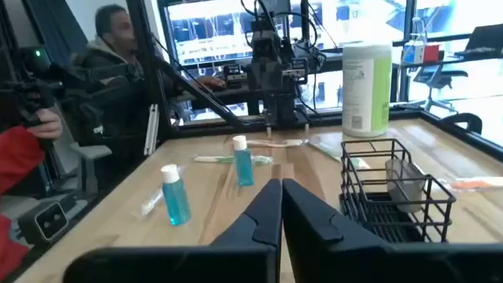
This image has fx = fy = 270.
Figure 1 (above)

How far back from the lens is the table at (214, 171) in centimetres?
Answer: 55.6
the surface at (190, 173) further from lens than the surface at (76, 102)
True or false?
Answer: False.
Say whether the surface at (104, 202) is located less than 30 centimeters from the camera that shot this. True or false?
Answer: False.
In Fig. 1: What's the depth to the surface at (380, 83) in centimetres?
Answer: 57.8
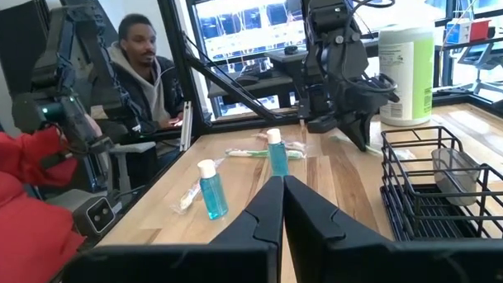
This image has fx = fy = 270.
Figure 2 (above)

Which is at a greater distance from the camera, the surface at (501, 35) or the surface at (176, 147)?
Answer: surface at (501, 35)
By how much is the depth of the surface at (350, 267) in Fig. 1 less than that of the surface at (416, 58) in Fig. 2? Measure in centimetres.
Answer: 48.5
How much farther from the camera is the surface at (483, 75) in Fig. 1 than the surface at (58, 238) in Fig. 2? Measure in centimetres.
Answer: 276.5
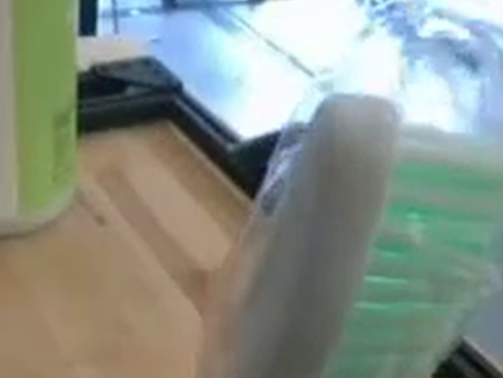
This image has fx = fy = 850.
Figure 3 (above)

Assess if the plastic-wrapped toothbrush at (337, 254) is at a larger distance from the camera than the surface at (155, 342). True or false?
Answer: False.
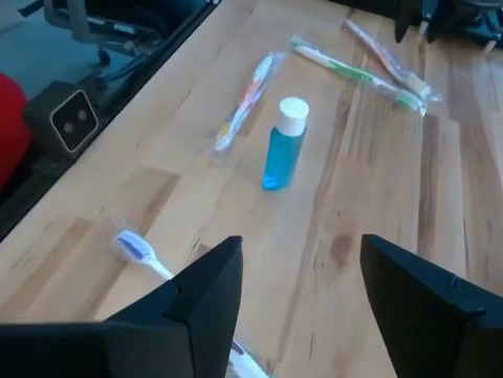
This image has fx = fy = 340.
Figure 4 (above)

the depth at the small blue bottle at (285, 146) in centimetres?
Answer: 26.7
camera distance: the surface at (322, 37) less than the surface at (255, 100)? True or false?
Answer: False.
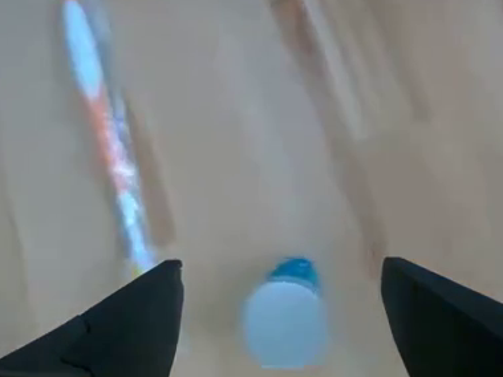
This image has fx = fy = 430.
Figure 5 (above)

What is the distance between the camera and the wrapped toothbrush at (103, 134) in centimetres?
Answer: 21.3
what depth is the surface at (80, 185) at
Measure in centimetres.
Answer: 21.9
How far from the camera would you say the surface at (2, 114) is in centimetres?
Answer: 23.1
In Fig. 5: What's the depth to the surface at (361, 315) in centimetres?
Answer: 19.1
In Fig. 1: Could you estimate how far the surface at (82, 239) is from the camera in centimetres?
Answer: 39.3
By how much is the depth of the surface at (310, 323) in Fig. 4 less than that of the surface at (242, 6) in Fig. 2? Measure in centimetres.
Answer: 315.0
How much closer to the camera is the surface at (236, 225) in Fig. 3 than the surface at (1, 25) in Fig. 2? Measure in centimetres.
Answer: 196.3
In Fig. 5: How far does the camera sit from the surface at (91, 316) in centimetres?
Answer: 7.3
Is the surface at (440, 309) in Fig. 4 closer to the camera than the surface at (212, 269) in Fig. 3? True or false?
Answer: True.
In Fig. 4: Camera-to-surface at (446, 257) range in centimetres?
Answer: 28.5
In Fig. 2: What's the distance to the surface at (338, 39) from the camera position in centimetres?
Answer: 40.8
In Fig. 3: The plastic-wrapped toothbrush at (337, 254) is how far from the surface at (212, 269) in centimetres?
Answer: 47.2
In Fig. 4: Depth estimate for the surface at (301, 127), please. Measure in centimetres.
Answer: 25.4
